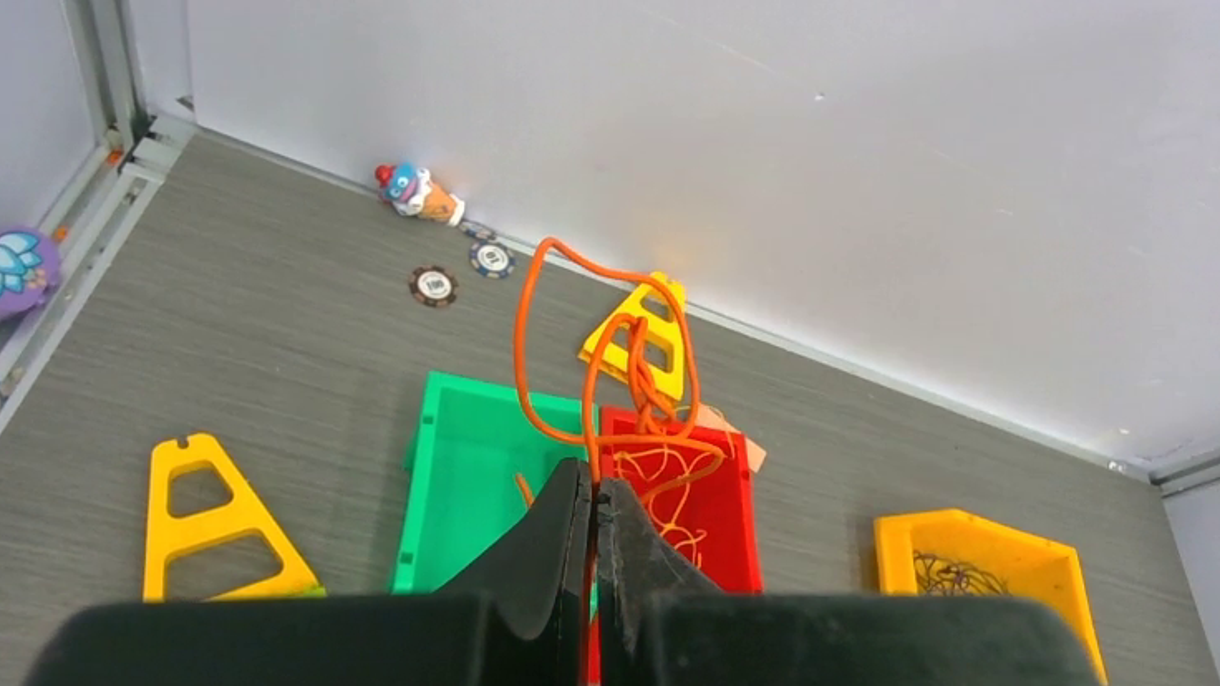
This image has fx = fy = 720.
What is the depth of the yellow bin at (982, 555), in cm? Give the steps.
Real span ≈ 19.5 cm
Edge pixels: (875, 527), (1089, 616)
Span in pixels = √((1089 − 875)² + (616 − 527)²) = 232 px
Distance = focal length × real span / span in pixels = 720 × 19.5 / 232 = 60.5 cm
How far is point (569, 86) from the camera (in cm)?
52.8
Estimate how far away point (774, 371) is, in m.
0.70
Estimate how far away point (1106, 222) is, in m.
0.58
